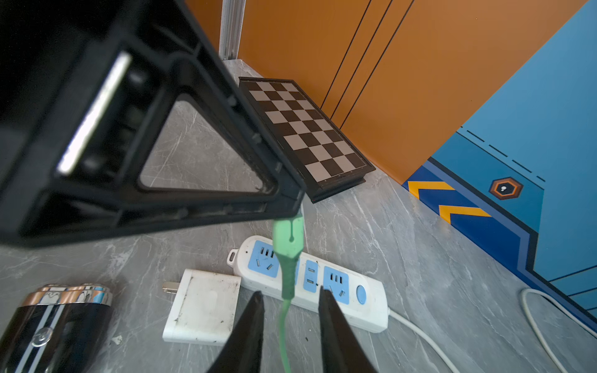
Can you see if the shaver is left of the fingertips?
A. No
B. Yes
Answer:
B
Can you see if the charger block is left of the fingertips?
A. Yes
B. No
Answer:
A
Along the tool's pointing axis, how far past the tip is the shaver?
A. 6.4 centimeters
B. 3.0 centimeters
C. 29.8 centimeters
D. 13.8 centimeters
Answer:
B
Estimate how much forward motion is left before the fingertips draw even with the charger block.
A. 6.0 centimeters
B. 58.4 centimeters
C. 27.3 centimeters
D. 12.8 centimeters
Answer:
A
